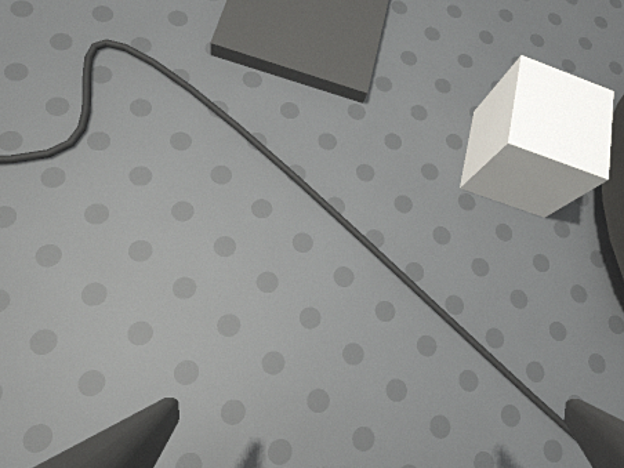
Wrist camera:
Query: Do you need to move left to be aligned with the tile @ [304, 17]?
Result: Yep
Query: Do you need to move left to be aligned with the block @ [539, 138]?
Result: Nope
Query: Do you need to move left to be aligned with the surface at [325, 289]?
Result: Yep
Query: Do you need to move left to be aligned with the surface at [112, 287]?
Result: Yep
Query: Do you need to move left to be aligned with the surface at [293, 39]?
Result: Yep
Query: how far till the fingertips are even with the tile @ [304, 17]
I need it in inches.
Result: Close to 6.9 in.
